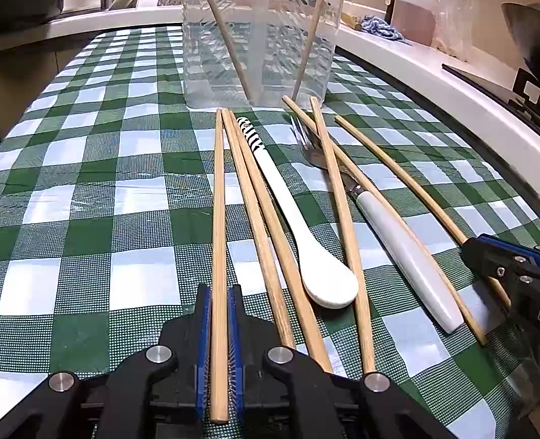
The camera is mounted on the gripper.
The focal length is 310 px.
Input: The point at (317, 164) — depth? Use a full sentence.
Output: The range from the camera to the point at (317, 164) is 21.6 cm.
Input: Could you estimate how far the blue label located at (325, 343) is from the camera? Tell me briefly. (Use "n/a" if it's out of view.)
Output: n/a
Input: How far away from the viewer does the point at (259, 321) sit? Use a full sentence.
Output: The photo places the point at (259, 321) at a depth of 9.6 cm.
